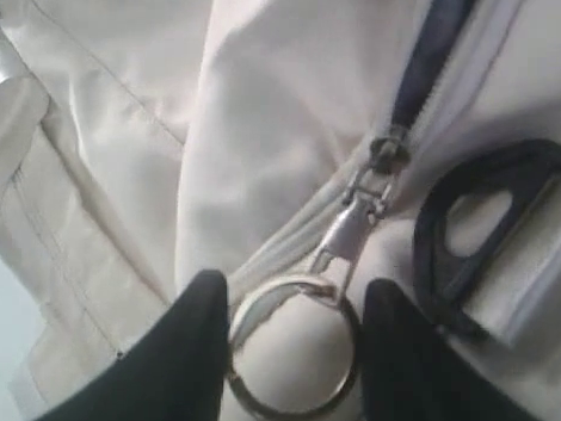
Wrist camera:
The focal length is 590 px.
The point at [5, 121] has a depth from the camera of 33.3 centimeters.
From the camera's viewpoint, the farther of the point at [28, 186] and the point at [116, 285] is the point at [28, 186].
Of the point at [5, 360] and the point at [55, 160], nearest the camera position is the point at [55, 160].
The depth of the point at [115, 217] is 29.4 centimeters.
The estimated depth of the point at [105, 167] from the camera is 29.1 centimeters.
